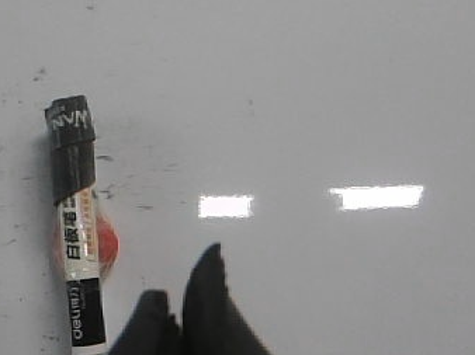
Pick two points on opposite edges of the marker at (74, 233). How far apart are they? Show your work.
Physical span ≈ 1.7 cm
Opposite edges: (58, 235), (97, 232)
Span in the image = √((97 − 58)² + (235 − 232)²) = 39 px
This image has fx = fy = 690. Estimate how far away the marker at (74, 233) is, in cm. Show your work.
Depth = focal length × physical span / span in the image = 690 × 1.7 / 39 = 30.1 cm
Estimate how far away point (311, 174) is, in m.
0.34
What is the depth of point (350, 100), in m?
0.34
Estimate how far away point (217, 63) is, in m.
0.34
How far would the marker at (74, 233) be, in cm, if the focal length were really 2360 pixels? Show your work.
Depth = focal length × physical span / span in the image = 2360 × 1.7 / 39 = 102.9 cm
